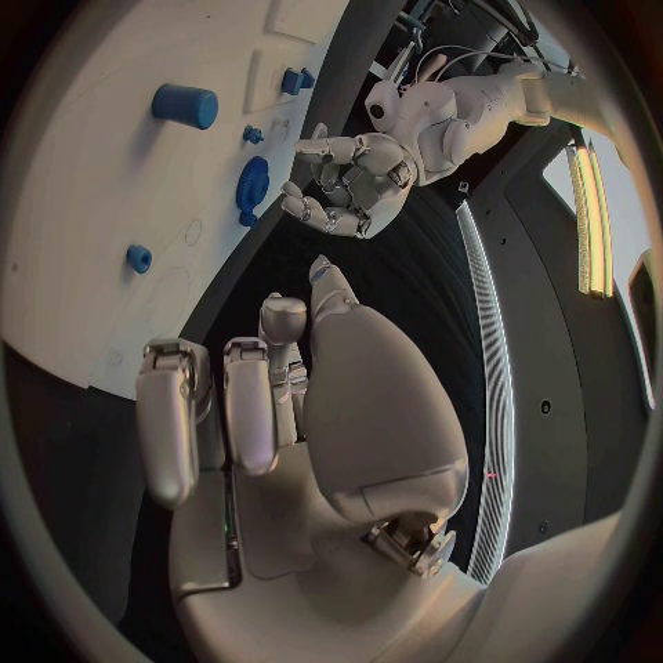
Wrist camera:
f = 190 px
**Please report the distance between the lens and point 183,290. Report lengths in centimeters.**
About 16.8 centimeters from the camera.

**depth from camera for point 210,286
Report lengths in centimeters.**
The camera is 23.5 centimeters from point 210,286.

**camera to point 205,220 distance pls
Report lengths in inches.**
Maybe 6.1 inches.

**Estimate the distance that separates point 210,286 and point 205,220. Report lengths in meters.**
About 0.099 meters.

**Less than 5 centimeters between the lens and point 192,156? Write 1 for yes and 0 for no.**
0

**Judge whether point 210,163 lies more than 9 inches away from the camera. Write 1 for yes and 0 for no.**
0

